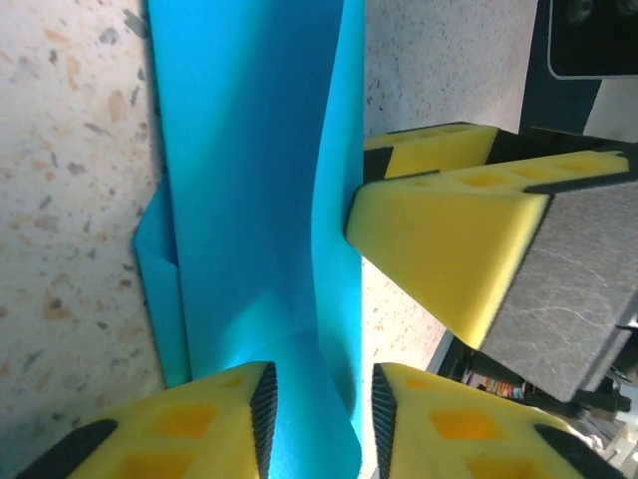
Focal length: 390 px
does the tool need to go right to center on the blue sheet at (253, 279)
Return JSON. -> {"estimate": false}
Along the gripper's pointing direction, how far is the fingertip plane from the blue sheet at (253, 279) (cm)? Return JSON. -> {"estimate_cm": 1.9}
